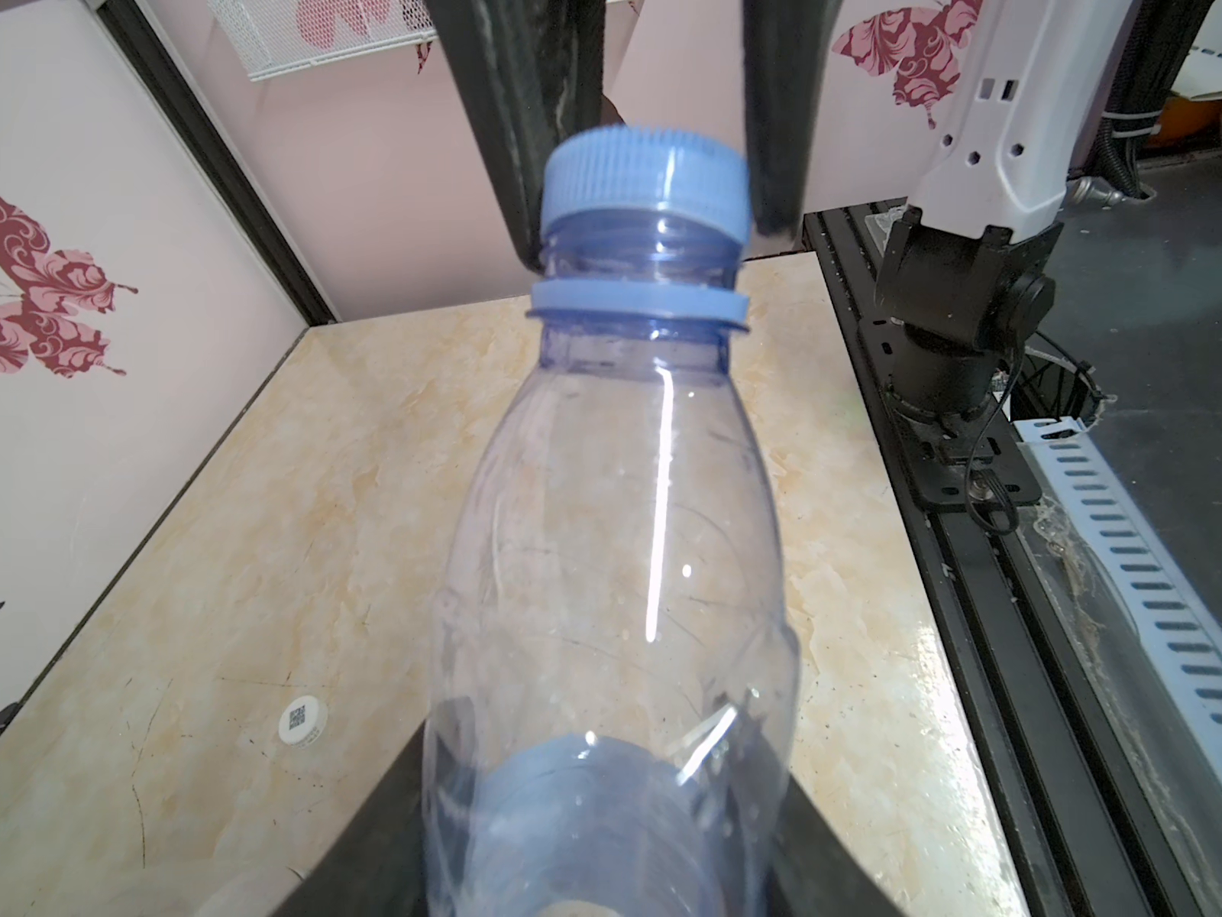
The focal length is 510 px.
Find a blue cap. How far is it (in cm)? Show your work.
Pixel: (677, 173)
Edge pixels: (545, 172), (749, 191)
Apparent size = sqrt((749 - 545)^2 + (191 - 172)^2) = 205 px
Real size ≈ 2.8 cm
Distance = focal length * real size / apparent size = 510 * 2.8 / 205 = 7.0 cm
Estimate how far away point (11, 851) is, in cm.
35.0
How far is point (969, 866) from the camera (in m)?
0.238
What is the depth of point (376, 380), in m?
0.627
